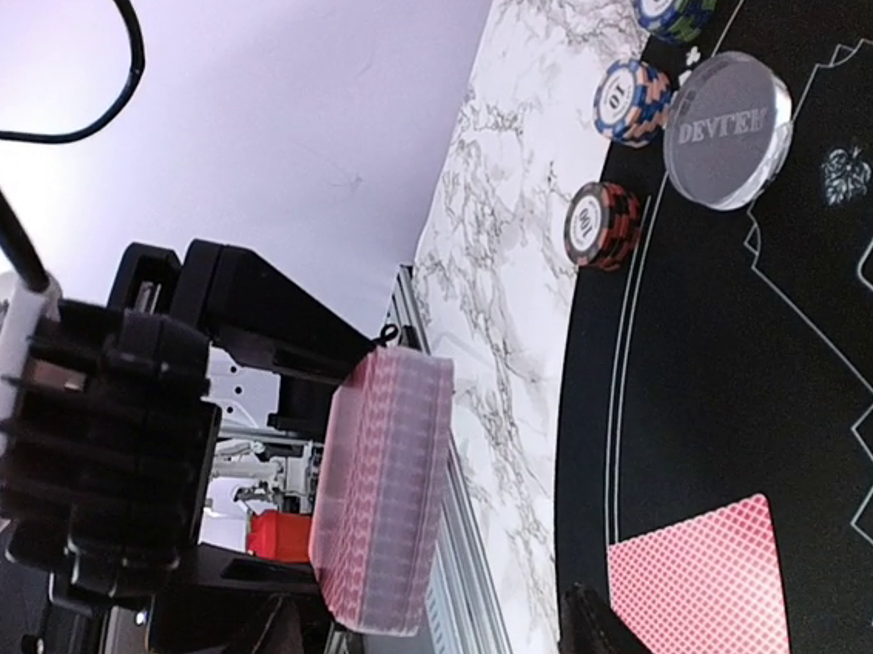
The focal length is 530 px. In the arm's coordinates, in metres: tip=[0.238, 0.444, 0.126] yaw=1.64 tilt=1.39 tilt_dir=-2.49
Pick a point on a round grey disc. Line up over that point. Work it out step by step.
Round grey disc: pixel (728, 128)
Spot straight below the gripper: (782, 576)
Error right in the picture ~ 0.042 m (measured parallel to the ground, though from here the point appears left of the landing spot)
Error up in the picture ~ 0.143 m
Picture right, in the arm's axes = (cos(yaw), sin(yaw)) = (cos(1.64), sin(1.64)) = (-0.069, 0.998)
Picture up, in the arm's axes = (-sin(yaw), cos(yaw)) = (-0.998, -0.069)
Move = error right * picture right + error up * picture up = 0.042 * (-0.069, 0.998) + 0.143 * (-0.998, -0.069) = (-0.146, 0.032) m
Goal = tip + move = (0.238, 0.444) + (-0.146, 0.032) = (0.092, 0.476) m
Distance to move = sqrt((-0.146)**2 + 0.032**2) = 0.149 m
Lined up to begin with (within 0.02 m)? 0.149 >= 0.02, so no
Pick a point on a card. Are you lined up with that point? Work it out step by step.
Card: pixel (694, 583)
Spot straight below the gripper: (782, 576)
Error right in the picture ~ -0.038 m
Error up in the picture ~ 0.005 m
Picture right, in the arm's axes = (cos(yaw), sin(yaw)) = (cos(1.64), sin(1.64)) = (-0.069, 0.998)
Picture up, in the arm's axes = (-sin(yaw), cos(yaw)) = (-0.998, -0.069)
Move = error right * picture right + error up * picture up = -0.038 * (-0.069, 0.998) + 0.005 * (-0.998, -0.069) = (-0.002, -0.038) m
Goal = tip + move = (0.238, 0.444) + (-0.002, -0.038) = (0.236, 0.406) m
Distance to move = sqrt((-0.002)**2 + (-0.038)**2) = 0.038 m
Lined up (within 0.02 m)? 0.038 >= 0.02, so no
